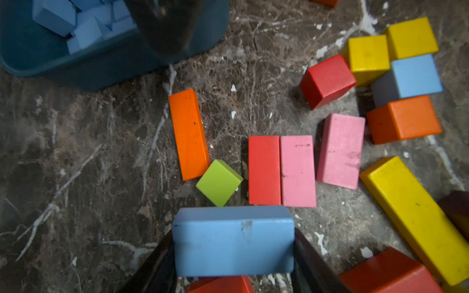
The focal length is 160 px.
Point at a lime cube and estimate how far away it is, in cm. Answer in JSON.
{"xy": [219, 186], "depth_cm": 14.4}
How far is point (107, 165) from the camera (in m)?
0.20
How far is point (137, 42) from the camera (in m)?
0.15
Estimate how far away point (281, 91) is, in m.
0.18
